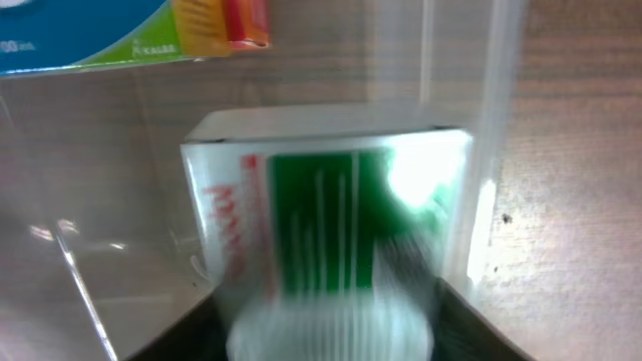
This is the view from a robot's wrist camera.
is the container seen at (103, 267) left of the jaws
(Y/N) Y.
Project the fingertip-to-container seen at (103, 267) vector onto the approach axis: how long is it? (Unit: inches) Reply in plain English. 3.2 inches more.
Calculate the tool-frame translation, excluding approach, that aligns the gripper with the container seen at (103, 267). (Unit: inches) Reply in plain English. The gripper should go 5.0 inches left and 2.2 inches down.
